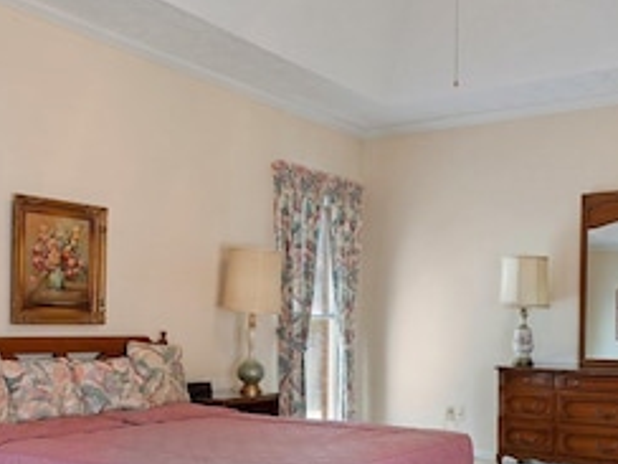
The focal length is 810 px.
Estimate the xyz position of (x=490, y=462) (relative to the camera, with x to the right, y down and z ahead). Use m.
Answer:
(1.40, 1.78, 6.00)

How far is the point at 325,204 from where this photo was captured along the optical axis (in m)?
6.53

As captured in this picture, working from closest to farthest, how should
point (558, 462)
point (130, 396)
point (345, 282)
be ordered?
point (130, 396) → point (558, 462) → point (345, 282)

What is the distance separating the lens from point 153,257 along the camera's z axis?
5134 millimetres

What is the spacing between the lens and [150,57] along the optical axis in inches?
203

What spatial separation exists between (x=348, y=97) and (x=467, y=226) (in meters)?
1.42

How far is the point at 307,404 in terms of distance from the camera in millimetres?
6298

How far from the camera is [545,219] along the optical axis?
6.07 metres

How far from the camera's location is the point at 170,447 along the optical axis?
3255 mm

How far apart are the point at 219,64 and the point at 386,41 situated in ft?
4.16

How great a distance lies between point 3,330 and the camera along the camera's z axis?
4228 millimetres

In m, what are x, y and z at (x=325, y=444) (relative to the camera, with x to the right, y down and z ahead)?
(0.07, 0.91, 3.36)

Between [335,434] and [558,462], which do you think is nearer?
[335,434]

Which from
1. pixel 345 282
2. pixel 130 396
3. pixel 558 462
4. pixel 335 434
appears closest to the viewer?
pixel 335 434

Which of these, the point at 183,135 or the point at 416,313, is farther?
the point at 416,313

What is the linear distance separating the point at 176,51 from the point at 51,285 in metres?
1.67

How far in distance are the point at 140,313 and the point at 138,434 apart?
1510mm

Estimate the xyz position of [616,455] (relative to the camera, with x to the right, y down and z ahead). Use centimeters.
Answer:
(203, 146, 507)

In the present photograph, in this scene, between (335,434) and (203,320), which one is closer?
(335,434)

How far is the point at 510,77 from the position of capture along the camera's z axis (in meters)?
5.62

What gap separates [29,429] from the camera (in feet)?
11.9

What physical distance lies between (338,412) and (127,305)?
7.44 ft

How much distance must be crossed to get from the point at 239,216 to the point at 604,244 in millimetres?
2630
